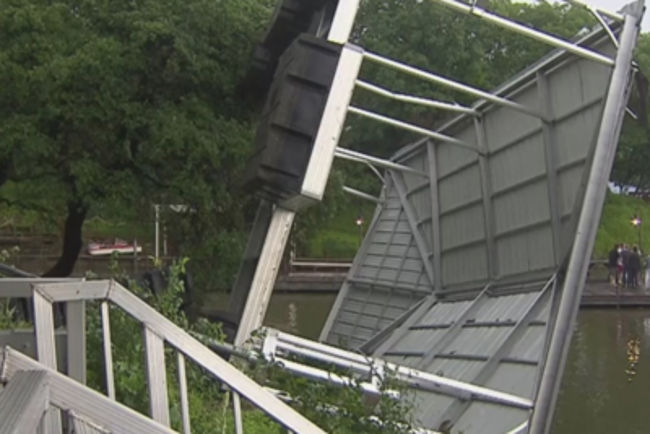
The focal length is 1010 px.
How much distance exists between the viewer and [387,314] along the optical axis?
21364 mm

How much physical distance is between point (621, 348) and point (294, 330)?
867 centimetres

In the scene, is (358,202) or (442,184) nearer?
(442,184)

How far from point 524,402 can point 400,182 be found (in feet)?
37.5

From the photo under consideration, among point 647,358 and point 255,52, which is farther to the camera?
point 647,358

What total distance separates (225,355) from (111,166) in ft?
34.7

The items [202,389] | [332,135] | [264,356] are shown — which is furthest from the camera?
[332,135]

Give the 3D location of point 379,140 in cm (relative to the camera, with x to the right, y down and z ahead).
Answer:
(230, -324, 4271)

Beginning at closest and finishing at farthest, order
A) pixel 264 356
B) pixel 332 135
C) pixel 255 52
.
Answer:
pixel 264 356 → pixel 332 135 → pixel 255 52

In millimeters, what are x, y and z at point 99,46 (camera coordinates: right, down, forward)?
(-4137, -3137, 18289)

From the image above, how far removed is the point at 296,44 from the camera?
12.2 meters

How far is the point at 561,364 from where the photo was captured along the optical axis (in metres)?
11.3

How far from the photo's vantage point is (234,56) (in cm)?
1941

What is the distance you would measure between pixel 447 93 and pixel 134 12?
81.8ft

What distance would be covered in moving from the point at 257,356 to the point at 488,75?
35.3m

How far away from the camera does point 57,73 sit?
1788 cm

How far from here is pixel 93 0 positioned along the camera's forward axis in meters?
19.3

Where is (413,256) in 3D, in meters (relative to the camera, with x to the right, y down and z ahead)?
(1.86, 0.82, 21.35)

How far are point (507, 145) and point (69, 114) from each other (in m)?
7.88

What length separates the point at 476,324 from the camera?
14.9 m

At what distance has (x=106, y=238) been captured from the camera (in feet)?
134

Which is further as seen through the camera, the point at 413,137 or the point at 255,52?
the point at 413,137

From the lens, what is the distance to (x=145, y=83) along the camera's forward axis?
18971 millimetres
